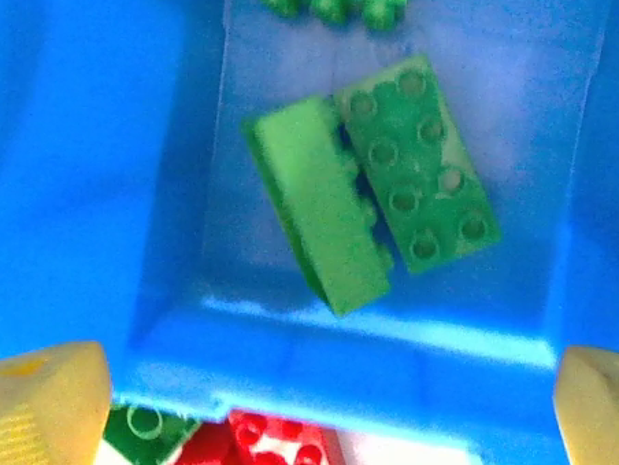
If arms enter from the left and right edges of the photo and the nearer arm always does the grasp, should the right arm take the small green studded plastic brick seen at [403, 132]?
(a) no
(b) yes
(b) yes
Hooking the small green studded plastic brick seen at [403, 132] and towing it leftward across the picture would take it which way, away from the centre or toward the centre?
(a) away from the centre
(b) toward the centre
(b) toward the centre
